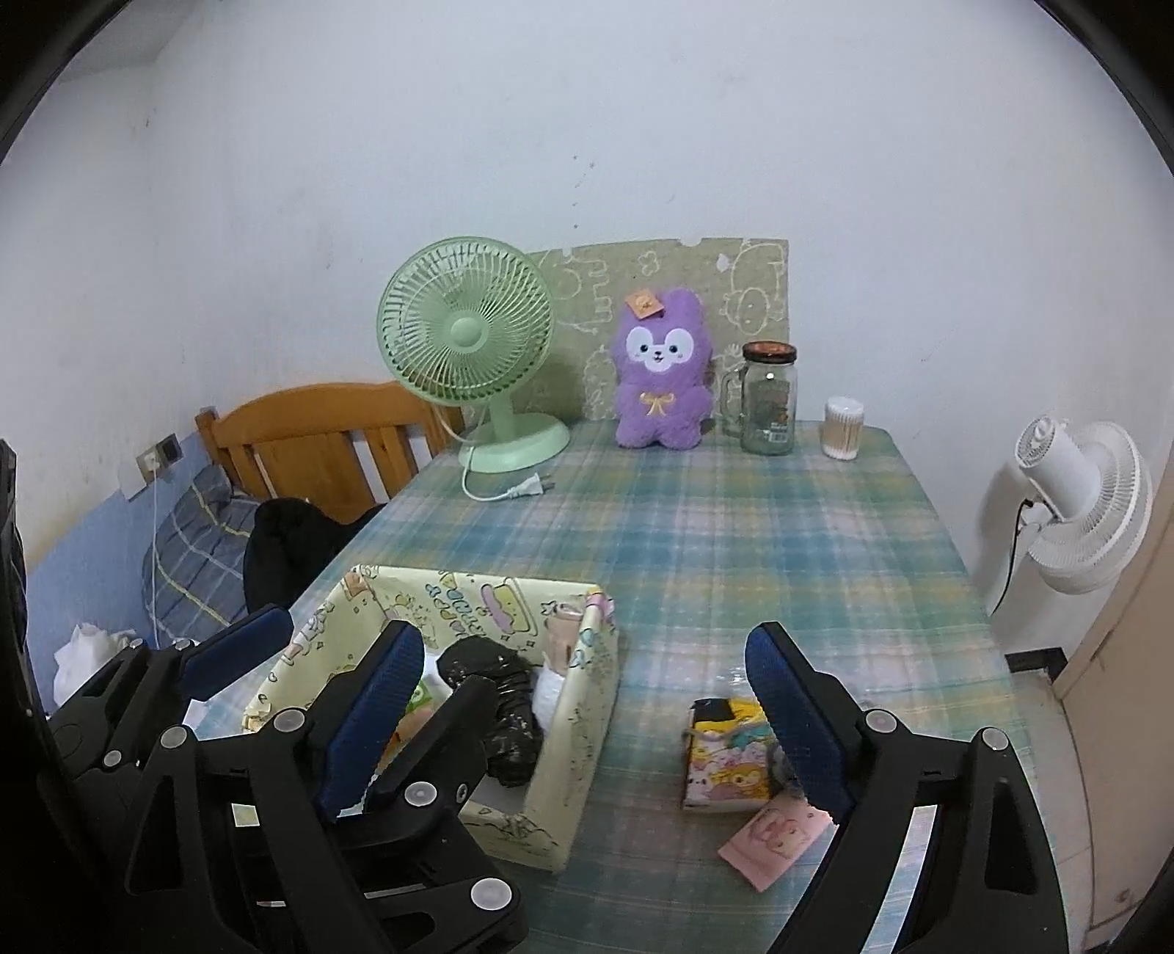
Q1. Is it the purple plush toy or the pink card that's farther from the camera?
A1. purple plush toy

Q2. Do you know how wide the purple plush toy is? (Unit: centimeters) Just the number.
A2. 12.3

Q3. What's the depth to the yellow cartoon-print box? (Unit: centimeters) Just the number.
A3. 22.2

